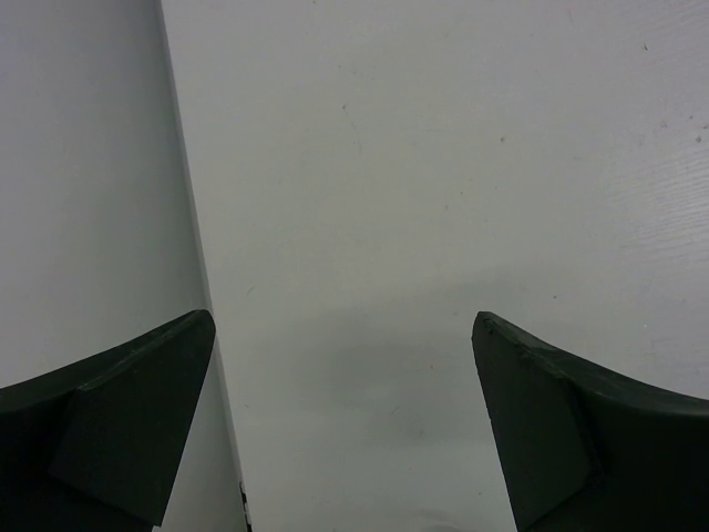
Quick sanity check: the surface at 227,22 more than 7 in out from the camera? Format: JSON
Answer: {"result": true}
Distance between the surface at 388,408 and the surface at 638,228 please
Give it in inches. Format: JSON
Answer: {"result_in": 7.8}
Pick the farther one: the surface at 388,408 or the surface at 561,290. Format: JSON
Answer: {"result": "surface at 388,408"}
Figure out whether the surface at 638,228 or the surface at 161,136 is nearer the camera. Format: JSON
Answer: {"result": "surface at 638,228"}
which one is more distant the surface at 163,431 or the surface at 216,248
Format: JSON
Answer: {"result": "surface at 216,248"}
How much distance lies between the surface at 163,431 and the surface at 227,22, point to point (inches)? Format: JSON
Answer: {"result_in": 15.4}
